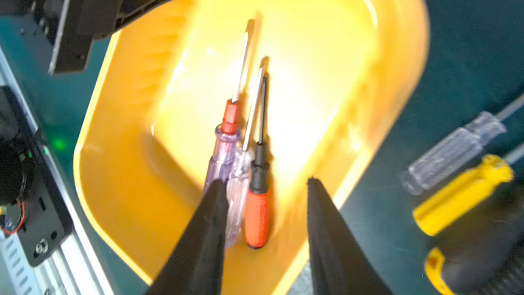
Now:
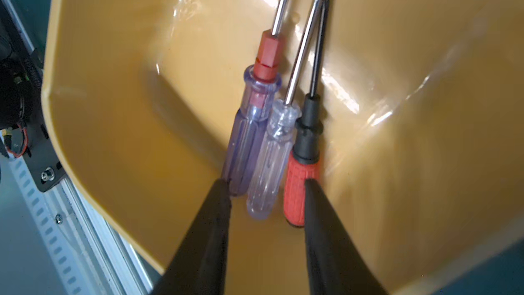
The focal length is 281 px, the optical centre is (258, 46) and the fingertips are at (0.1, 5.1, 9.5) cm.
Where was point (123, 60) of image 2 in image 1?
[129, 125]
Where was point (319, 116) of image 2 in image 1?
[266, 157]
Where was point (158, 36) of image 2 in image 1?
[154, 107]
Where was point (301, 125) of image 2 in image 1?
[254, 165]
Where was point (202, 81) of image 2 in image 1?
[184, 140]
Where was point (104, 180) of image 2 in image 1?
[107, 220]
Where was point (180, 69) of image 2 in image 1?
[169, 131]
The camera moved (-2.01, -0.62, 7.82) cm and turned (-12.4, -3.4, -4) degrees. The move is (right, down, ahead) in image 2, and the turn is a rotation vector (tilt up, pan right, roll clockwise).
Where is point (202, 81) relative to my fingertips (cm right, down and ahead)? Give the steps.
Match in image 1: (184, 140)
Lens distortion: small, but non-square pixels can throw off triangulation
Estimated depth ≈ 18.0 cm
Right of the camera = (x - centre x) × depth / focal length = (202 - 258) × 18.0 / 281 = -3.6 cm
Down from the camera = (y - centre y) × depth / focal length = (81 - 46) × 18.0 / 281 = 2.2 cm
Offset = (right, down, depth) - fingertips = (-3.6, 2.2, 18.0) - (0.1, 5.1, 9.5) = (-3.7, -2.9, 8.5) cm
Between the fingers? no
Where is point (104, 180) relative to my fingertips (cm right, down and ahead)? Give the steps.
Match in image 1: (107, 220)
Lens distortion: small, but non-square pixels can throw off triangulation
Estimated depth ≈ 14.6 cm
Right of the camera ≈ -8.1 cm
Down from the camera ≈ 6.5 cm
Offset = (right, down, depth) - fingertips = (-8.1, 6.5, 14.6) - (0.1, 5.1, 9.5) = (-8.2, 1.4, 5.1) cm
Between the fingers? no
